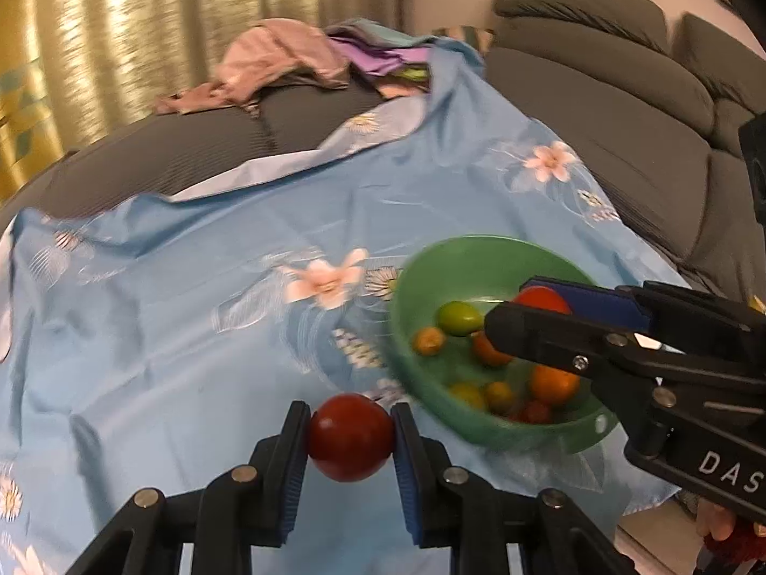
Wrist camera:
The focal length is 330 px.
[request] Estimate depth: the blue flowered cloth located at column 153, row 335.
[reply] 0.31 metres.
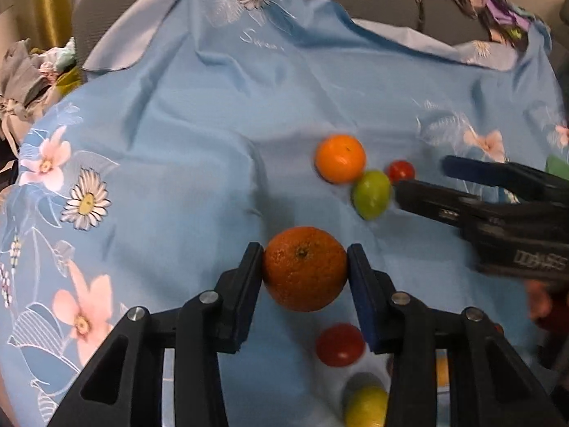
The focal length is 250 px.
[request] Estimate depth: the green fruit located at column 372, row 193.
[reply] 0.20 metres.
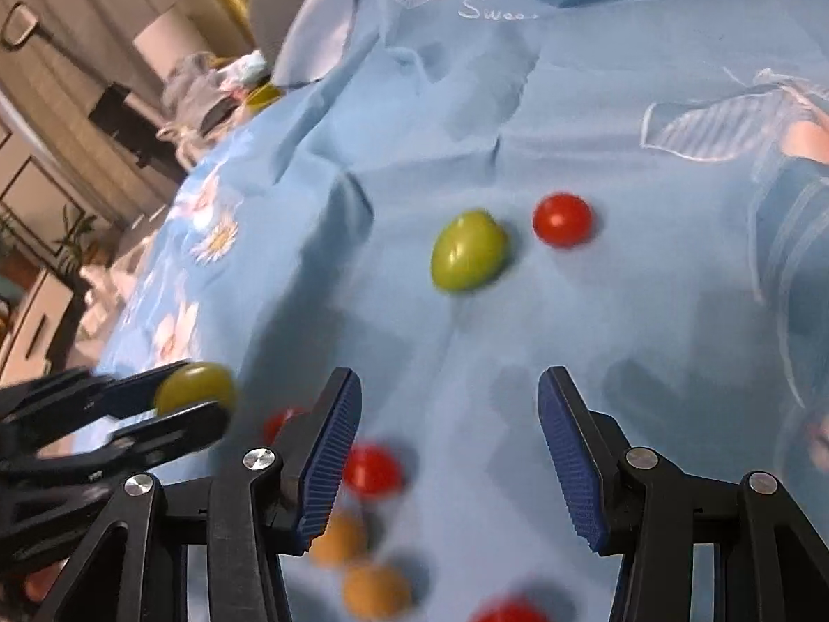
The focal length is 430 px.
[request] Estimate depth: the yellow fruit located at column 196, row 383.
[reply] 0.15 metres.
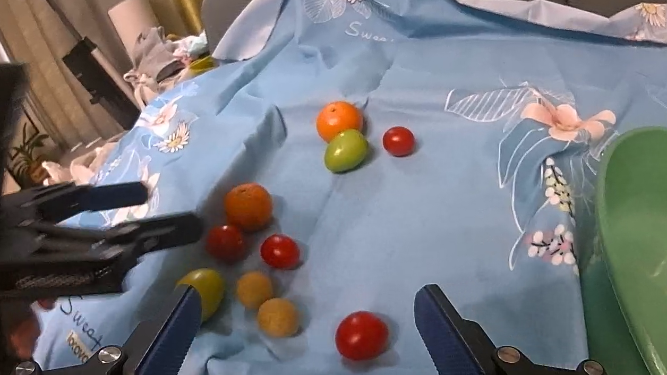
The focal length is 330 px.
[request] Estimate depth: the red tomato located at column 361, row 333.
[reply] 0.16 metres.
